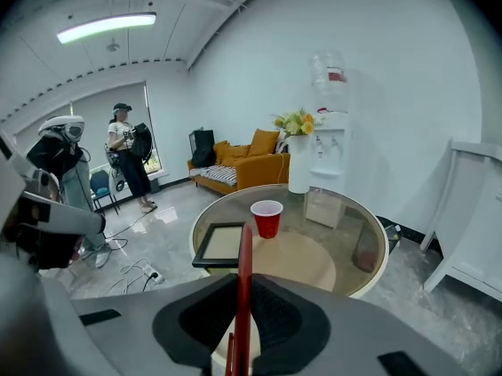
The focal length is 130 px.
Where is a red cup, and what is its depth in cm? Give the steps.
Position in the image: (267, 209)
Edge pixels: (266, 200), (266, 237)
Size in the image = 237 − 200 = 37 px
Real size ≈ 9.1 cm
Distance = focal length × real size / size in the image = 130 × 9.1 / 37 = 32.0 cm
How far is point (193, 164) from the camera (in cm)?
210.2
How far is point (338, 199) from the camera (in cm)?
48.8
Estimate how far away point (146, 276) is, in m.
0.732
